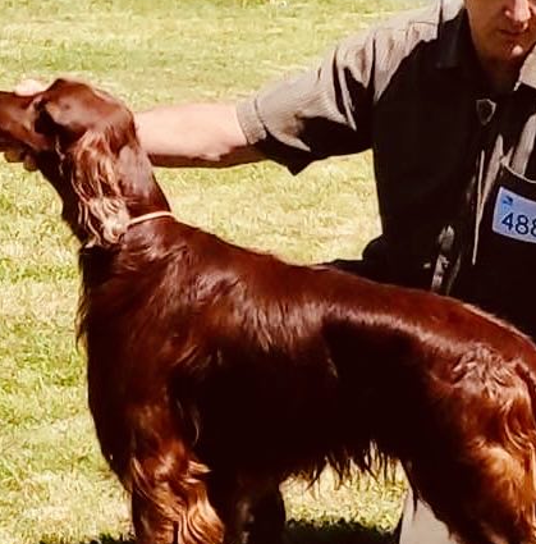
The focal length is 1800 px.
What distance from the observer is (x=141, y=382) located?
11.7 ft

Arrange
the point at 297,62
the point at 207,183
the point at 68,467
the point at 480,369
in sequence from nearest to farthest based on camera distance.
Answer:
the point at 480,369, the point at 68,467, the point at 207,183, the point at 297,62

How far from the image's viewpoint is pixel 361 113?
390 centimetres

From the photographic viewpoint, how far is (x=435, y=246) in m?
3.90

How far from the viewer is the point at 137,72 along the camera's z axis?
10.8 m

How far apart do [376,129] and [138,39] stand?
27.5 ft

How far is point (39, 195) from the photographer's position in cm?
782

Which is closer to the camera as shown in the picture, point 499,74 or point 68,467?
point 499,74

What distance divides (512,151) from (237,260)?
2.04 ft

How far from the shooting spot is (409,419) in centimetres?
342

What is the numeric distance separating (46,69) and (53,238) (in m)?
3.98

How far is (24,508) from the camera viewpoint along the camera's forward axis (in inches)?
182

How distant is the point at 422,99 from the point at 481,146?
0.53 feet

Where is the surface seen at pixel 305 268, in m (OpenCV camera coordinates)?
(0.07, -0.01, 3.57)

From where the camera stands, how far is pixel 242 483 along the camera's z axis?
145 inches

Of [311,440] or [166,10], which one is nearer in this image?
[311,440]

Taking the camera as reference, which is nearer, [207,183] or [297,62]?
[207,183]

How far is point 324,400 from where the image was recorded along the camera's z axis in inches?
137

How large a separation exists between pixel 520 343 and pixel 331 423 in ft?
1.31

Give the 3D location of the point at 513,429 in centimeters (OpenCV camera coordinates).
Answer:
(46, 30, 336)

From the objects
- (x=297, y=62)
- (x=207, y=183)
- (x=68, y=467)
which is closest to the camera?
(x=68, y=467)

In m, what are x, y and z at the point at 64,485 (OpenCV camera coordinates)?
(-0.54, 0.56, 4.78)

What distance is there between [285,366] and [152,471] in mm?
371
